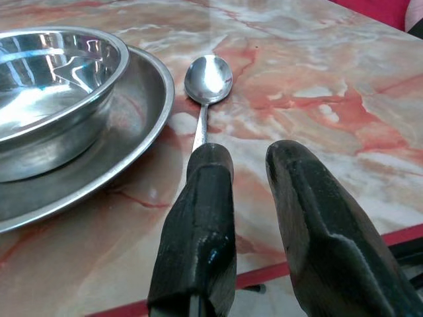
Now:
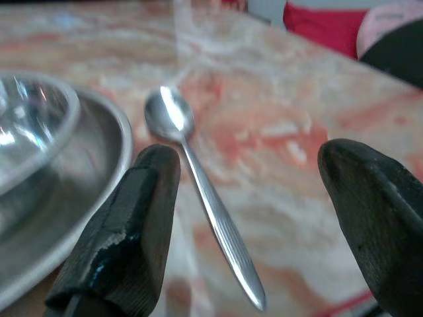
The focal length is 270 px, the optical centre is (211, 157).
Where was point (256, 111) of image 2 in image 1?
[291, 75]
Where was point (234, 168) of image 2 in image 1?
[266, 125]
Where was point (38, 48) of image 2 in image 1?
[82, 14]
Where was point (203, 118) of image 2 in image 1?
[238, 80]
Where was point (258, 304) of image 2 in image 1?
hidden
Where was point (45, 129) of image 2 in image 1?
[98, 80]
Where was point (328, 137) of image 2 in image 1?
[363, 102]
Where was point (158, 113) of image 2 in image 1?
[196, 72]
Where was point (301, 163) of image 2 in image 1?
[333, 123]
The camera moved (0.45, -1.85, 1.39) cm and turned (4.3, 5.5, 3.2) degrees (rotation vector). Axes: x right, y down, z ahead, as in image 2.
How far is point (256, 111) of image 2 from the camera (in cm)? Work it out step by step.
In image 1: (291, 75)
Lens distortion: small
Without the rotation = (291, 75) rotated by (-4.3, -5.5, -3.2) degrees = (258, 95)
Parallax in y = 95 − 111 = -16 px
Pixels from centre = 95 − 157 = -62 px
Depth = (focal length × move down − pixels from centre × move ahead) / parallax = (270 × (-1.85) − (-62) × 1.39) / (-16) = (-499.5 − (-86.18)) / (-16) = -413.32 / (-16) = 25.8 cm
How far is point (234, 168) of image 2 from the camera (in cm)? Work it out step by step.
In image 1: (266, 125)
Lens distortion: small
Without the rotation = (266, 125) rotated by (-4.3, -5.5, -3.2) degrees = (238, 143)
Parallax in y = 143 − 168 = -25 px
Pixels from centre = 143 − 157 = -14 px
Depth = (focal length × move down − pixels from centre × move ahead) / parallax = (270 × (-1.85) − (-14) × 1.39) / (-25) = (-499.5 − (-19.46)) / (-25) = -480.04 / (-25) = 19.2 cm
